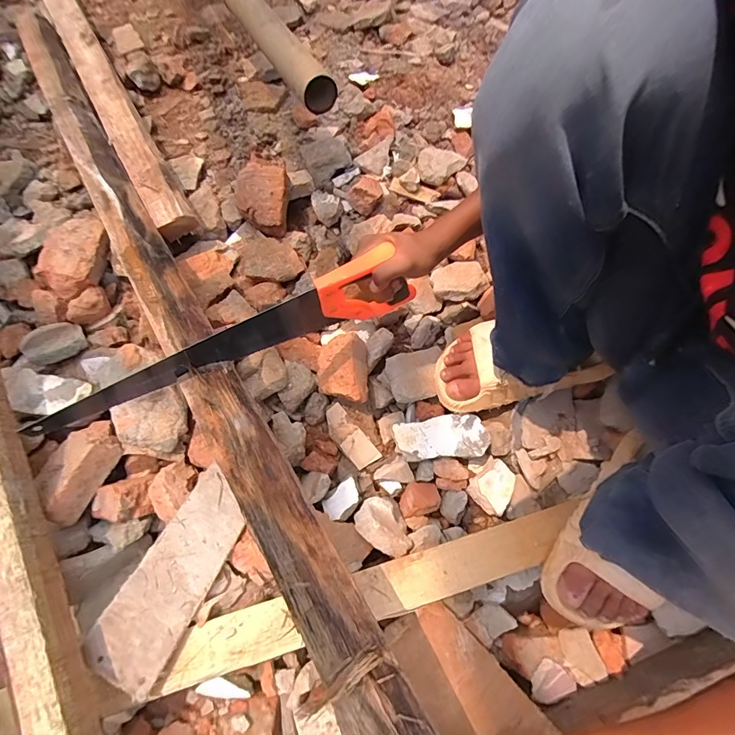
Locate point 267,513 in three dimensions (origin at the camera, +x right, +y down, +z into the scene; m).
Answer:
(-0.099, 0.144, 0.405)

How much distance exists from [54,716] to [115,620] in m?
0.09

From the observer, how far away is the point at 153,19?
860mm

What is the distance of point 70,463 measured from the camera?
0.51 metres

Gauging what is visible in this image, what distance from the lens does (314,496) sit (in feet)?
1.77

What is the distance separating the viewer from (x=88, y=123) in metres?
0.68

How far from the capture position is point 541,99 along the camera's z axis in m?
0.23

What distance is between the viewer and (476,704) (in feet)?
1.43

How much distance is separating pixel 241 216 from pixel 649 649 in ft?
2.83

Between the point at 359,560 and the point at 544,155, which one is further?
the point at 359,560

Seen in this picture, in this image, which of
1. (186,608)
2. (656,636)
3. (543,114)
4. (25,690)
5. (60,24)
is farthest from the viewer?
(60,24)

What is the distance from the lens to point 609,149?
231 millimetres

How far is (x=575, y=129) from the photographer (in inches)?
9.16

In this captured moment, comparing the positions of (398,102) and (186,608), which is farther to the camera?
(398,102)

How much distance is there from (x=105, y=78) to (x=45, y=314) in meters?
0.45

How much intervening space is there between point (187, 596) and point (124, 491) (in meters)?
0.15

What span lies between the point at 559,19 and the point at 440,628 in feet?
1.88

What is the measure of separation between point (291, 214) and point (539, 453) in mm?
570

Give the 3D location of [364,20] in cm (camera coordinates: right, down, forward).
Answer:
(-0.7, -77.5, 91.2)

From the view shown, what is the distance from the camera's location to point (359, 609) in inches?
14.60

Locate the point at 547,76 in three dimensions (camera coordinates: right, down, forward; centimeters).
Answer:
(9.8, -15.8, 22.2)

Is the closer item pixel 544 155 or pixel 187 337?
pixel 544 155

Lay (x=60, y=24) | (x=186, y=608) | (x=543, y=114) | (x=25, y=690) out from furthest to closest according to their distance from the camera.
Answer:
(x=60, y=24)
(x=186, y=608)
(x=25, y=690)
(x=543, y=114)
